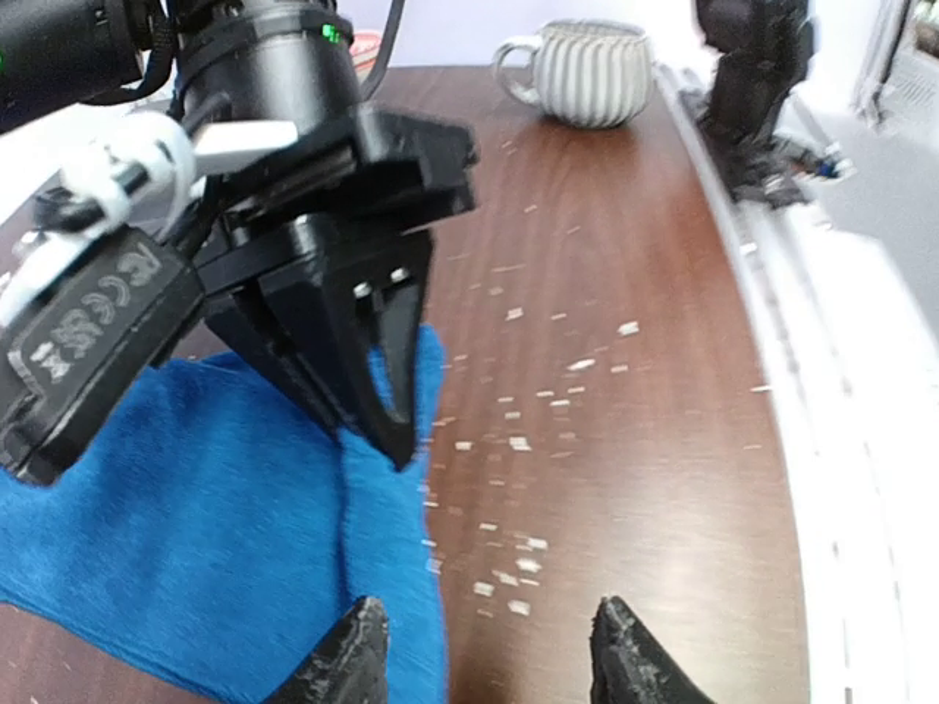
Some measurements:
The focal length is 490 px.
1. Is the blue towel at column 213, row 534 on the left or right of the gripper as seen in the photo?
Left
2. If the end effector travels 10cm straight along where it's pointed, does it stop short of the blue towel at column 213, row 534? (yes/no)
No
